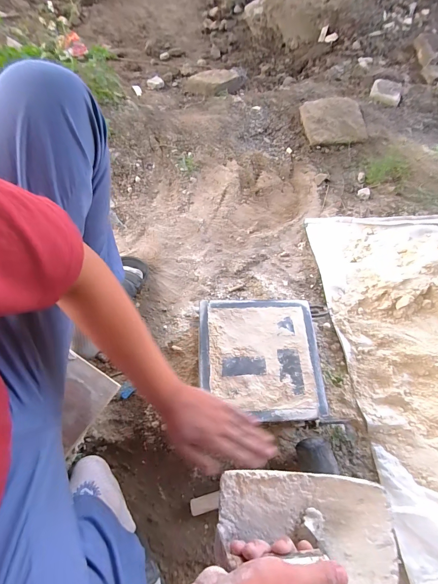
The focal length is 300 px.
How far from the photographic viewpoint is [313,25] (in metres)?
1.557

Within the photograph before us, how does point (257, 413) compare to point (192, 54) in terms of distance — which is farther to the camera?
point (192, 54)

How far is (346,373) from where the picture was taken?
27.51 inches

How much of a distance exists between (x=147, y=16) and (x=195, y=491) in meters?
2.468

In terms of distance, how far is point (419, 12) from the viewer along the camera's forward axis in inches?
57.94

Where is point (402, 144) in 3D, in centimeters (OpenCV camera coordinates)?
(62.1, -49.9, 100.3)

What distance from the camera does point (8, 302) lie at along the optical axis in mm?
244

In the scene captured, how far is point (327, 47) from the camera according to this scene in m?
1.491

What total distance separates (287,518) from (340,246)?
68.9cm

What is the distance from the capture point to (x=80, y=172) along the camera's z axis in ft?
1.291

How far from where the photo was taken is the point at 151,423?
63.0cm

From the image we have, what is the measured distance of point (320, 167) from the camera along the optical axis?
993 millimetres

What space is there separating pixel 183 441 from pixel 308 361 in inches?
11.22

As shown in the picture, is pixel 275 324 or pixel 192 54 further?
pixel 192 54

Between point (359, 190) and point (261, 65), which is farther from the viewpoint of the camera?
point (261, 65)

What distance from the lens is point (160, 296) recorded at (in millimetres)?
787

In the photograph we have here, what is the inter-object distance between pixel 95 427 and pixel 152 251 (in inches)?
18.36

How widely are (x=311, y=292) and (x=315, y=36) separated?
5.155 feet

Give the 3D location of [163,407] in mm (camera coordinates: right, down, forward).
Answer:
(-87, 180, 461)

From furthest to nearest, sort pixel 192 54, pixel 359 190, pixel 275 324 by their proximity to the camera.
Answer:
pixel 192 54
pixel 359 190
pixel 275 324

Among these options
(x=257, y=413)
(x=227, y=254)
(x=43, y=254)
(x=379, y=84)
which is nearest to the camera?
(x=43, y=254)

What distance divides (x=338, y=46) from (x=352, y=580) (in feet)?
6.282

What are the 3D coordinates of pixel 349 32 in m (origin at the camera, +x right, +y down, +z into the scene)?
(0.626, -1.246, 1.428)
